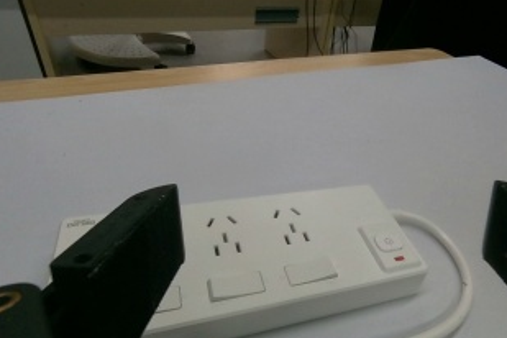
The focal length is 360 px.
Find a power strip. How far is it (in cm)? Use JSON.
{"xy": [301, 256], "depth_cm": 21.5}
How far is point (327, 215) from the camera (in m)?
0.25
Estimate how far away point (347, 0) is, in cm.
162.0
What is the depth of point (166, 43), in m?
1.94
